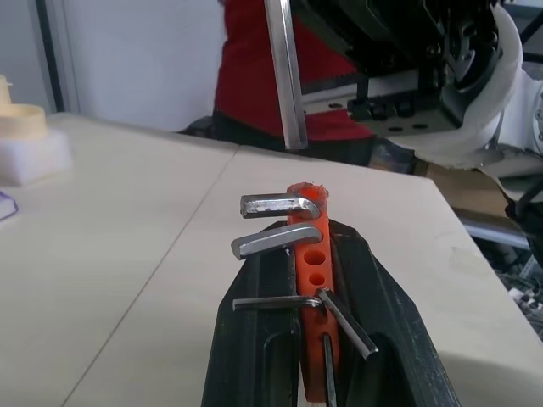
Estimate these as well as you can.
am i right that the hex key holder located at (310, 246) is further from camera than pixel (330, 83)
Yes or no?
No.
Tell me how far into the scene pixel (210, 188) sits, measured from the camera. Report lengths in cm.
Looks like 49.1 cm.
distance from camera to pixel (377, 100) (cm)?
It's roughly 12.7 cm from the lens.
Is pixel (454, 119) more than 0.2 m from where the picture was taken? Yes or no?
No.
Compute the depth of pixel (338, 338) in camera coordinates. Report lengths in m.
It's roughly 0.064 m from the lens.
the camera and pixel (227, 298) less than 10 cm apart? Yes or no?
Yes.
